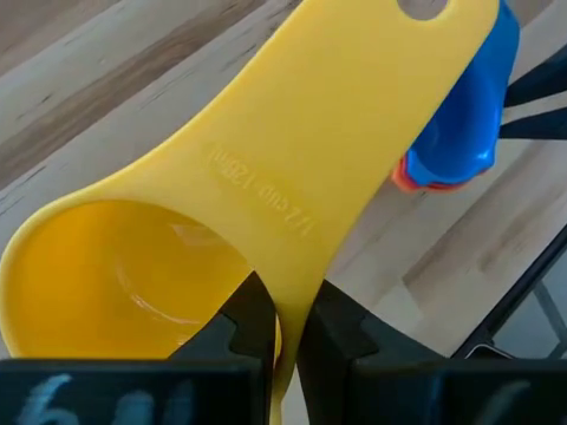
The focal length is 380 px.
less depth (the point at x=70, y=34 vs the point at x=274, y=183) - The point at x=274, y=183.
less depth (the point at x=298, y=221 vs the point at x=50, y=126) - The point at x=298, y=221.
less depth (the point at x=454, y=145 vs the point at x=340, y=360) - The point at x=340, y=360.
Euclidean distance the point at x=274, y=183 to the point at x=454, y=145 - 0.217 m.
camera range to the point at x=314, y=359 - 0.078 m.
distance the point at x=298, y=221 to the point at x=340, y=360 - 0.028 m.
